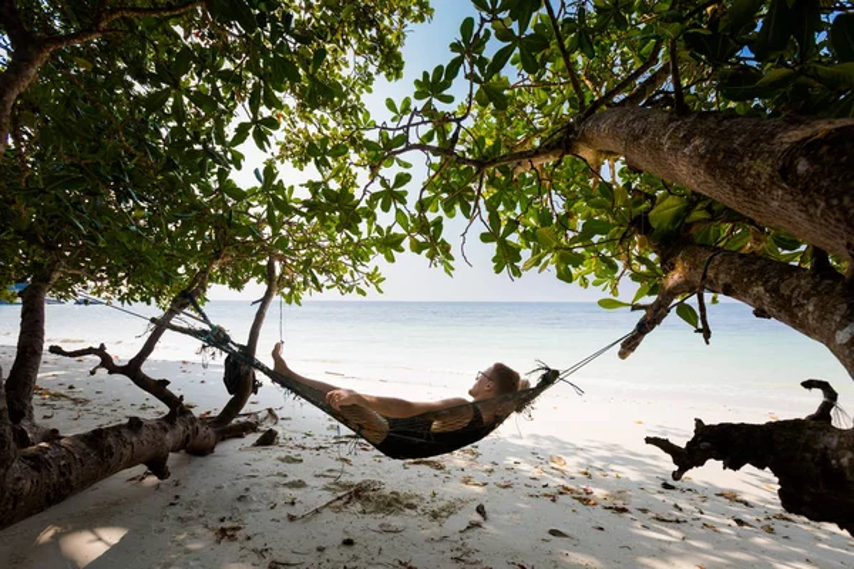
What size is the dark swimsuit at (429, 440) along its longest edge? (in cm) Just the number.
62
Distance of the person lying in hammock at (420, 417) from the lens? (in cm) Just the number.
226
